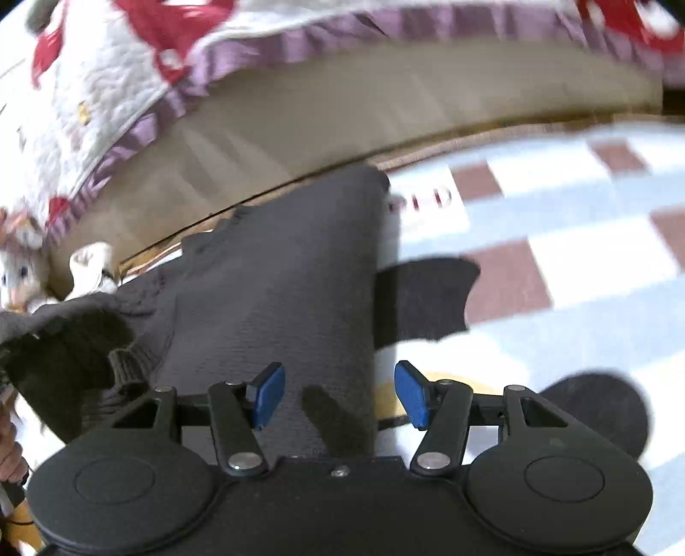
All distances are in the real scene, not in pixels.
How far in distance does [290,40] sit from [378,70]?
116mm

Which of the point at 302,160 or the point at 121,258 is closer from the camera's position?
the point at 302,160

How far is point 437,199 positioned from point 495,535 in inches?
11.91

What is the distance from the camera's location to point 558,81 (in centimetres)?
26.5

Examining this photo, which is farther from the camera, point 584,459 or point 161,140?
point 161,140

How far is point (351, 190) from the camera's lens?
24.7 centimetres

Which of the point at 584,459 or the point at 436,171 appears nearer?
the point at 584,459

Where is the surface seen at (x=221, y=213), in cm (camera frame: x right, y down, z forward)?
(-20.0, -15.4, 52.6)

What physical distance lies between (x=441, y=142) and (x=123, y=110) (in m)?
0.46

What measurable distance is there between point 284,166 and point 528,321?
397 millimetres

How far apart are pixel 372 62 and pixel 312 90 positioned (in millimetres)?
87

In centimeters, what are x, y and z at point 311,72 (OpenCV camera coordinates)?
(-2.9, -28.8, 32.5)

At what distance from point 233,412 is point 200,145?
460 millimetres

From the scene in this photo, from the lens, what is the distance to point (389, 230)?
29.6 centimetres

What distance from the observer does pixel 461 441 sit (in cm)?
6.4

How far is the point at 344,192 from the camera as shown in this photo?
0.25 m

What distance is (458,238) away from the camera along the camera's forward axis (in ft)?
0.84

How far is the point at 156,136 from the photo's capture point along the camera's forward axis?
37.8 centimetres

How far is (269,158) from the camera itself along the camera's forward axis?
0.44 metres

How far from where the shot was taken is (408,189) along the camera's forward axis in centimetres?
32.2

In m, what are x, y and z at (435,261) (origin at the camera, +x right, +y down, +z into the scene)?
(0.083, -0.032, 0.252)

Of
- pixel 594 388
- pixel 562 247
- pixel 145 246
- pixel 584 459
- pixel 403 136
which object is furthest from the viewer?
pixel 145 246

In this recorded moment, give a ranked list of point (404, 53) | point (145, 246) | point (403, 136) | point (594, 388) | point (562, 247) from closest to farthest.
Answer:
1. point (594, 388)
2. point (562, 247)
3. point (404, 53)
4. point (403, 136)
5. point (145, 246)
